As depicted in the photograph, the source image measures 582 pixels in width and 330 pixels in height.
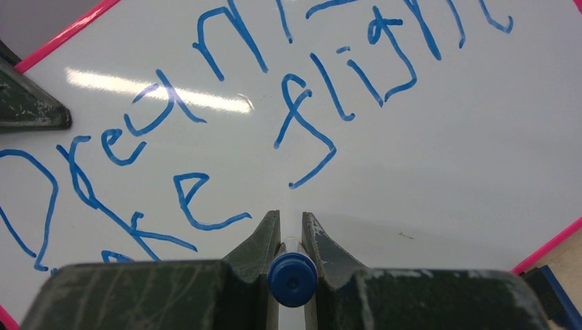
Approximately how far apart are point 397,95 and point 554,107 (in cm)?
10.9

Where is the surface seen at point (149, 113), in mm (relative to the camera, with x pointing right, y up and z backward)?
(-91, 34, -183)

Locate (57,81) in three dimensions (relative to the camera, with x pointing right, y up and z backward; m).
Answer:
(-0.146, 0.054, -0.180)

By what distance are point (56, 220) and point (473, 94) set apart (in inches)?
10.94

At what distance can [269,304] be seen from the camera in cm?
7.6

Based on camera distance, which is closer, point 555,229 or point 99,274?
point 99,274

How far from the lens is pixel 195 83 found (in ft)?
0.60

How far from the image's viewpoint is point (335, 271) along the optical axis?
0.08m

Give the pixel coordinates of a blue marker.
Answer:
[292,278]

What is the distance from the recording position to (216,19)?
18.0 cm

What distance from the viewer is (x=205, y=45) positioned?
0.595ft

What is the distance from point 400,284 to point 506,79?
21.4 cm

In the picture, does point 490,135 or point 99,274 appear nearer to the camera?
point 99,274

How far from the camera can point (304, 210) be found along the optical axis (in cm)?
19.1

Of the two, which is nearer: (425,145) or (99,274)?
(99,274)

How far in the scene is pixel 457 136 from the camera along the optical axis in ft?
0.63

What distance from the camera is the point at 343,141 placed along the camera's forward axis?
189 mm

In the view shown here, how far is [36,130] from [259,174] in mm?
139
